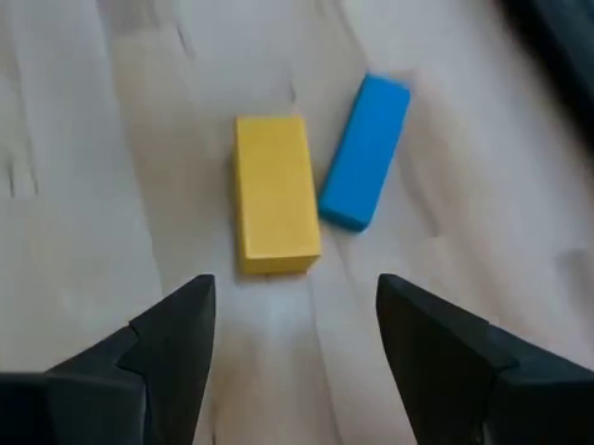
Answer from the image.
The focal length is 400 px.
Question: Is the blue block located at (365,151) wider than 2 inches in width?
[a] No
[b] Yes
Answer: a

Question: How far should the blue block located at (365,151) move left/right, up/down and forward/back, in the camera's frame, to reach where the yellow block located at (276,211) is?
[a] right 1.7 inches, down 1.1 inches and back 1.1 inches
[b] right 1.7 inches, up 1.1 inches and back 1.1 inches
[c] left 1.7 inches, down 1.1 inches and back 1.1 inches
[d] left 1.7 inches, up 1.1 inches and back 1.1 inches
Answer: c

